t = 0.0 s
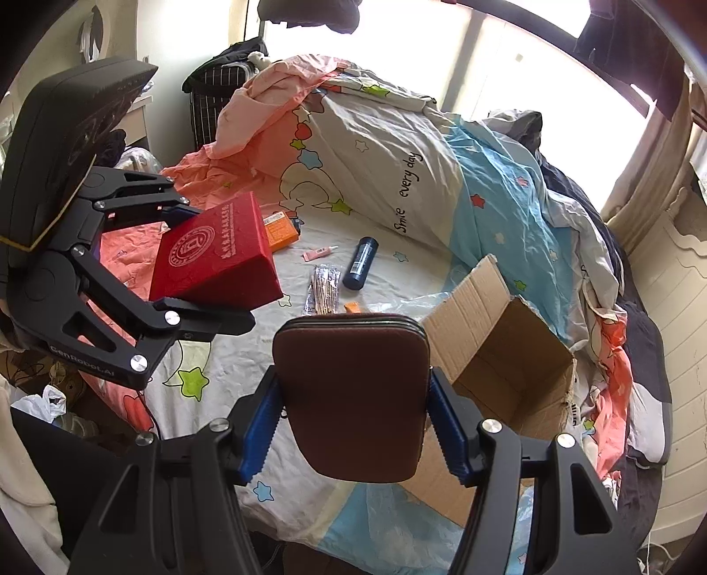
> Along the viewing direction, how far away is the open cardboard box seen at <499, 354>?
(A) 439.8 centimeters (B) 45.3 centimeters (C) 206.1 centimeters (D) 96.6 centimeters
B
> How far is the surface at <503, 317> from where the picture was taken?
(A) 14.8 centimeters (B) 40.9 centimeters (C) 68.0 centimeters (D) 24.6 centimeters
B
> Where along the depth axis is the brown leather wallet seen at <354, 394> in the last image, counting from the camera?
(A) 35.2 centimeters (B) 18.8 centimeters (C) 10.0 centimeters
C
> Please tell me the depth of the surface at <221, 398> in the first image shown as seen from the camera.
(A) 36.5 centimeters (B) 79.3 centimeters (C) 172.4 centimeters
A
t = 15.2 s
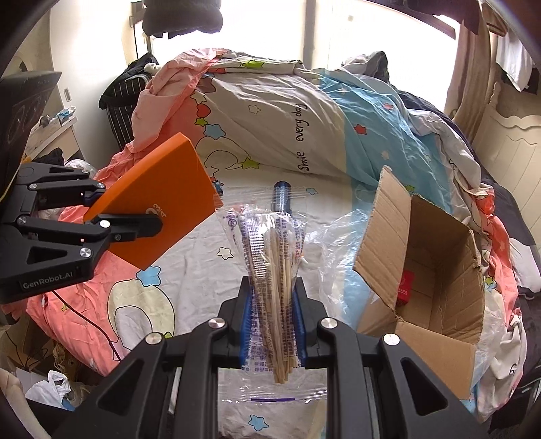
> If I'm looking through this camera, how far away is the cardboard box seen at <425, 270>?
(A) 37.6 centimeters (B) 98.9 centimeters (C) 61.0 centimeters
A
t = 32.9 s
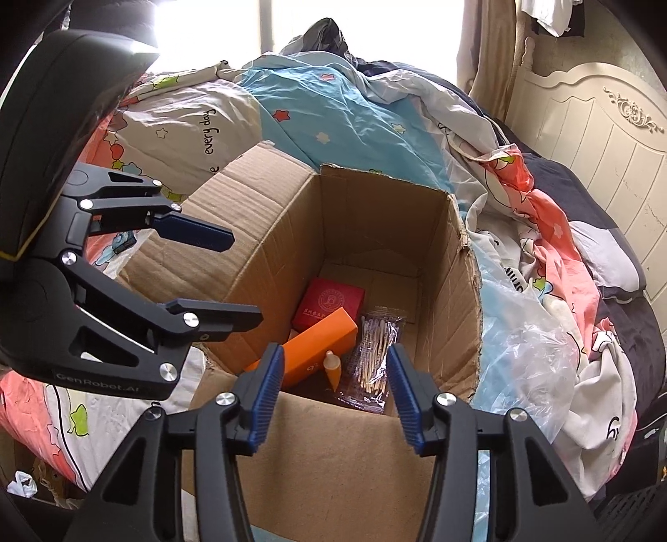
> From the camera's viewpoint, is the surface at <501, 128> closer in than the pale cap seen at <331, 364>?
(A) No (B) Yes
A
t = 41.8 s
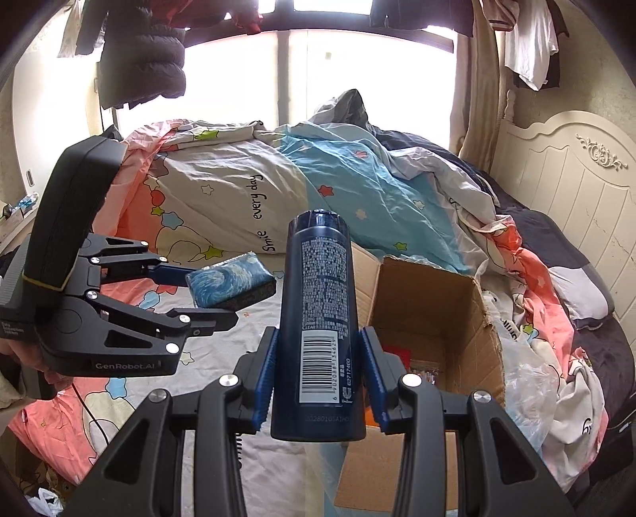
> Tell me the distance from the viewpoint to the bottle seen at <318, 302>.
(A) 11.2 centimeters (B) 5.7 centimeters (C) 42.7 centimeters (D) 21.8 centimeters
A
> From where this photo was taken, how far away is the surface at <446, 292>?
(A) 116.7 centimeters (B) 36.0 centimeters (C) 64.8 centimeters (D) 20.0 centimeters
B
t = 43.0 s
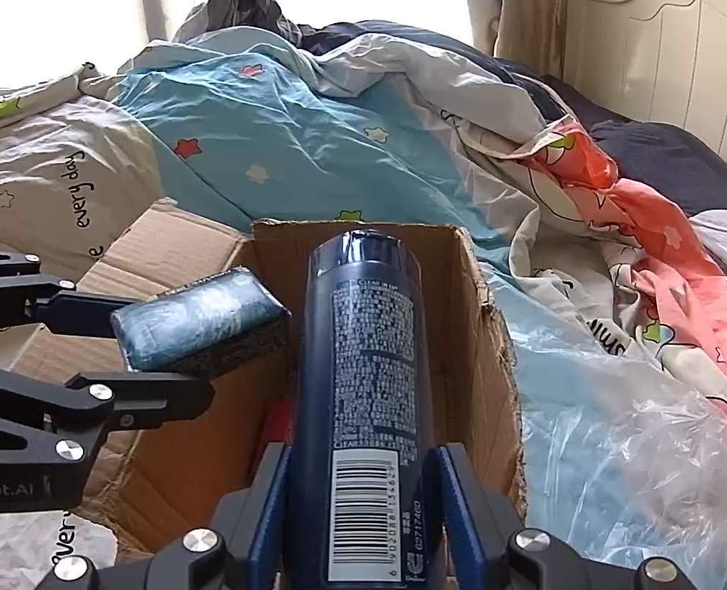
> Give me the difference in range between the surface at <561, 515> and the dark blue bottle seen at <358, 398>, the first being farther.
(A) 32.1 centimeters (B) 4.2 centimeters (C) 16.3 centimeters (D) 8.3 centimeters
C
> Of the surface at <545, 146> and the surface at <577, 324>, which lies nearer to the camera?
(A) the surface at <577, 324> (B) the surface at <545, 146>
A
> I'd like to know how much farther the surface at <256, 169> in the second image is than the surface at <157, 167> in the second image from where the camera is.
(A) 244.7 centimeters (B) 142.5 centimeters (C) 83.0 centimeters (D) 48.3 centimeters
D
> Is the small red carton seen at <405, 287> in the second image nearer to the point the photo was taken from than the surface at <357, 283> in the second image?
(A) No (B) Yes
B
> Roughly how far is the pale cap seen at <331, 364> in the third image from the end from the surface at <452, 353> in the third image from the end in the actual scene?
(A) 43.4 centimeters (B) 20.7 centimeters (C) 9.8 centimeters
C
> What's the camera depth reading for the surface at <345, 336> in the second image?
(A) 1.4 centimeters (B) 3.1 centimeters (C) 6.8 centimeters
C
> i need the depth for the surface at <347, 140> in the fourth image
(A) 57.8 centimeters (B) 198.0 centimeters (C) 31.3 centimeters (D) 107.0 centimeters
A
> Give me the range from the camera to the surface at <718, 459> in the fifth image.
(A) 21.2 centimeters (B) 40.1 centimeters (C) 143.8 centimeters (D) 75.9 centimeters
A
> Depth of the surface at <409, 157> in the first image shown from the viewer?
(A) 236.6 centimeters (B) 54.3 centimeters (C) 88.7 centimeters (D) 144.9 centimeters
B
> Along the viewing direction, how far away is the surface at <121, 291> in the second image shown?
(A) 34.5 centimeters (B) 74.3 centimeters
A
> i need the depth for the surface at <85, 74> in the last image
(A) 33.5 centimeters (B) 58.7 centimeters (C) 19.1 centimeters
B
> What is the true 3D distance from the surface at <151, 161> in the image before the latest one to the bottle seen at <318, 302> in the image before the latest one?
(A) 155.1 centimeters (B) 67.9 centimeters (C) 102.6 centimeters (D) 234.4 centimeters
B
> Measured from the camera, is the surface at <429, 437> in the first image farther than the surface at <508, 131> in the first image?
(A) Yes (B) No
B
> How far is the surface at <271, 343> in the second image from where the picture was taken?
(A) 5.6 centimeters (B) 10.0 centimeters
B
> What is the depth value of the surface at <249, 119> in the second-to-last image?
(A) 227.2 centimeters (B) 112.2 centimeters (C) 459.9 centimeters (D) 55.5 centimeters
B
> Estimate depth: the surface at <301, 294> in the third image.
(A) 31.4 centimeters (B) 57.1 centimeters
A
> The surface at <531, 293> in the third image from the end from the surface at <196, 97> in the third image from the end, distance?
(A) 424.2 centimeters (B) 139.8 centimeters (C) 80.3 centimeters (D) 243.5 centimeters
C
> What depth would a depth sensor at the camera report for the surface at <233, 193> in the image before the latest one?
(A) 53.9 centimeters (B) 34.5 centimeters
A
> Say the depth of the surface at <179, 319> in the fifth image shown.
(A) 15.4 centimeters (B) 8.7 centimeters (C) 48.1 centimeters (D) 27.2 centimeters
A
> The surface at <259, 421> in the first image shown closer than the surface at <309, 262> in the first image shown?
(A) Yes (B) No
A
